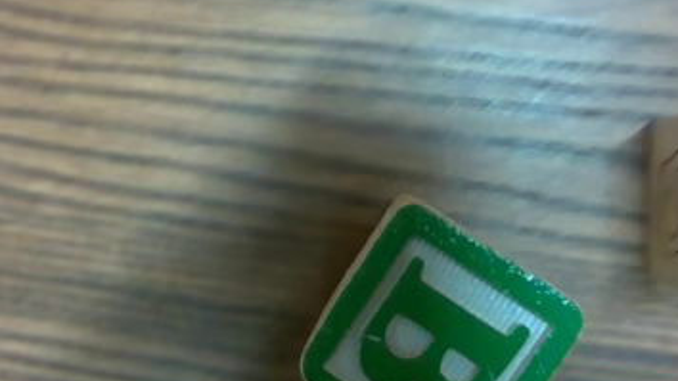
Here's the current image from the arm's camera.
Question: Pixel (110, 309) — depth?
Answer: Measured from the camera, pixel (110, 309) is 0.119 meters away.

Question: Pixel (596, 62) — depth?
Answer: Measured from the camera, pixel (596, 62) is 0.112 meters away.

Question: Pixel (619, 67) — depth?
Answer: Measured from the camera, pixel (619, 67) is 0.112 meters away.

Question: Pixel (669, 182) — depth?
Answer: Measured from the camera, pixel (669, 182) is 0.103 meters away.

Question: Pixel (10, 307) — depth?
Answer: Measured from the camera, pixel (10, 307) is 0.120 meters away.

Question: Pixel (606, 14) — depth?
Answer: Measured from the camera, pixel (606, 14) is 0.112 meters away.

